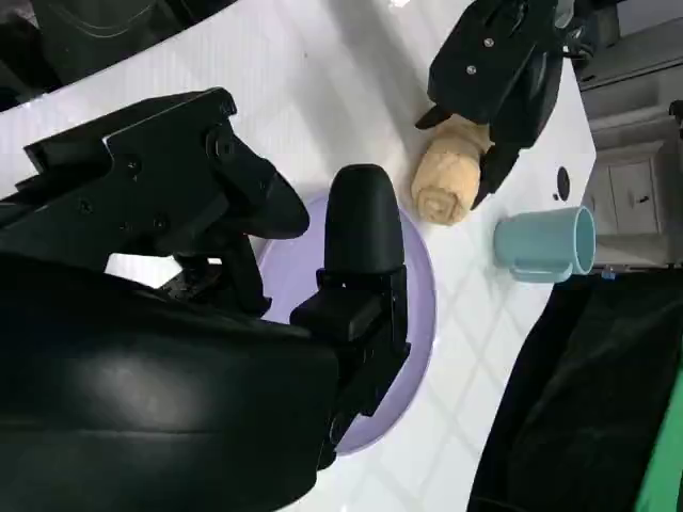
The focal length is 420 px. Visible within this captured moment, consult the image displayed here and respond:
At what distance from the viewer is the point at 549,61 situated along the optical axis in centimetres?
29.0

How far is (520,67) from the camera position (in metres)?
0.27

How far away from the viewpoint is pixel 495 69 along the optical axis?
27.3cm

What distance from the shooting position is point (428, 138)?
0.43 m

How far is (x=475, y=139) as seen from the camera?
14.80 inches
